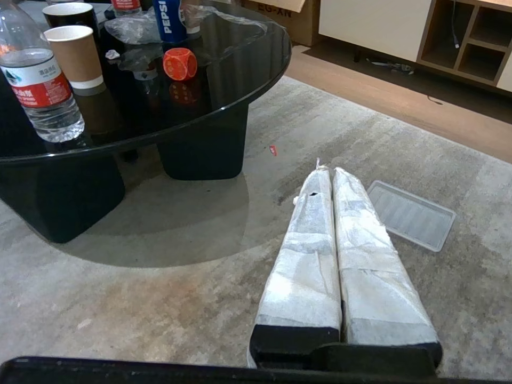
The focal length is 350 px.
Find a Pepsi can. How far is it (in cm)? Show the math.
Location: (172, 25)
Edge pixels: (157, 22), (183, 18)
Apparent size = √((183 − 157)² + (22 − 18)²) = 26 px
Physical size ≈ 6.2 cm
Depth = focal length × physical size ÷ apparent size = 350 × 6.2 ÷ 26 = 83.5 cm
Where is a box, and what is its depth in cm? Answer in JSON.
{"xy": [300, 25], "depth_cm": 203.5}
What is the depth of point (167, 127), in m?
0.556
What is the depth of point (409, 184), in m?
1.151
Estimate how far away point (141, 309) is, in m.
0.799
